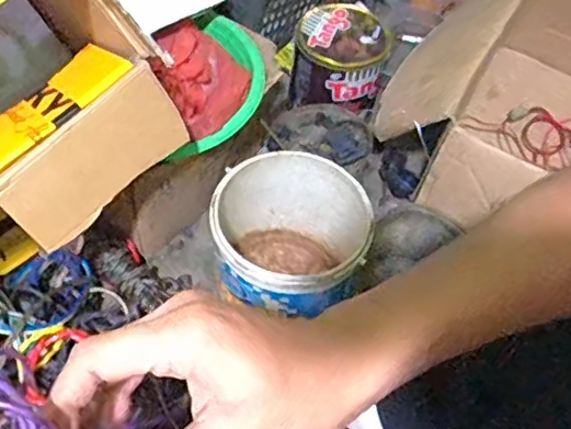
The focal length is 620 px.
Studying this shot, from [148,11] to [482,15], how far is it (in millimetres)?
454

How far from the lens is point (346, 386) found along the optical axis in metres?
0.27

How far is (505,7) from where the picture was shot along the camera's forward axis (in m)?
0.85

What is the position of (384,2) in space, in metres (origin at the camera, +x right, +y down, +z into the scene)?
(0.184, -0.399, 1.160)

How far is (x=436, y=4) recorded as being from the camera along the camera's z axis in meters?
1.13

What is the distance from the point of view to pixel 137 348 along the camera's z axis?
24.3 cm

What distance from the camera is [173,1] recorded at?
80.0cm

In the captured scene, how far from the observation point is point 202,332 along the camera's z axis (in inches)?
9.66

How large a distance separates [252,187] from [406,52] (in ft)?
1.60

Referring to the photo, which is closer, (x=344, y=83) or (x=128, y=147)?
(x=128, y=147)

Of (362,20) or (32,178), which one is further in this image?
(362,20)

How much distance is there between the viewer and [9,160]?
1.802 ft

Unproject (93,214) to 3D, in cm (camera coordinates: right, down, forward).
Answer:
(-19.4, 0.0, 61.5)

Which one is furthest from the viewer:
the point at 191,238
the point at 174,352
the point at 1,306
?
the point at 191,238

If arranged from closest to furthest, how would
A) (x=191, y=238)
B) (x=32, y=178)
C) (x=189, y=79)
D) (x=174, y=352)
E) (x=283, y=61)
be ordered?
(x=174, y=352)
(x=32, y=178)
(x=189, y=79)
(x=191, y=238)
(x=283, y=61)

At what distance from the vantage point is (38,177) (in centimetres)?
56.2

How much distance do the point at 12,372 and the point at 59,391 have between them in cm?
48.2

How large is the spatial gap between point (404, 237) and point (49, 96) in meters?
0.50

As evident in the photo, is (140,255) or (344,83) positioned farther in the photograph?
(344,83)

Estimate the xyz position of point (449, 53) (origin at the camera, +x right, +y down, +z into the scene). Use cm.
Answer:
(22.5, -22.3, 86.1)

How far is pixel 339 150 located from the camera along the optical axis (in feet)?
2.80

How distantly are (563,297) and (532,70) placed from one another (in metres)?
0.83

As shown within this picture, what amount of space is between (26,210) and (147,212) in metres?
0.24
